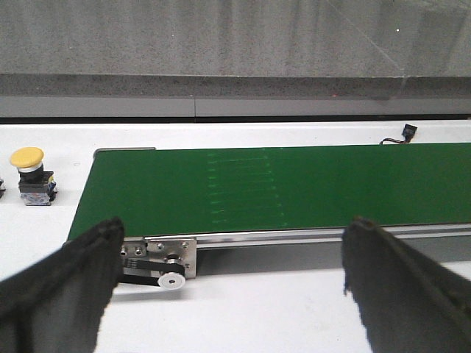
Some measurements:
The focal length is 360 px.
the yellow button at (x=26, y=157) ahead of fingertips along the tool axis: 333 millimetres
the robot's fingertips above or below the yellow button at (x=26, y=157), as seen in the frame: below
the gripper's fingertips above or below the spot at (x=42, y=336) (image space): above
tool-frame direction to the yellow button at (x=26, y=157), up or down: down
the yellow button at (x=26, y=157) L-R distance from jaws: 255 millimetres to the left
